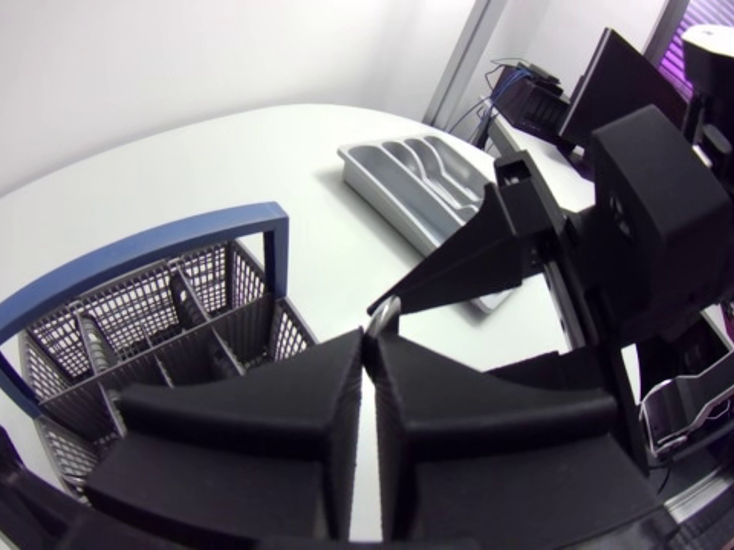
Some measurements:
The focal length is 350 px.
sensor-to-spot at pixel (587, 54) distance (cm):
137.2
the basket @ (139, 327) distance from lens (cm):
27.6
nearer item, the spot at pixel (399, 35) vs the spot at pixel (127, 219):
spot at pixel (127, 219)
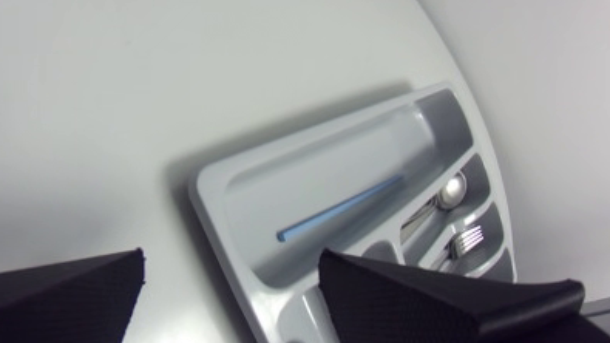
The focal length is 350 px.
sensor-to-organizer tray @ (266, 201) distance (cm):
24.4
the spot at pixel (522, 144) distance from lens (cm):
63.6
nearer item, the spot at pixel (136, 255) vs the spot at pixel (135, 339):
spot at pixel (136, 255)
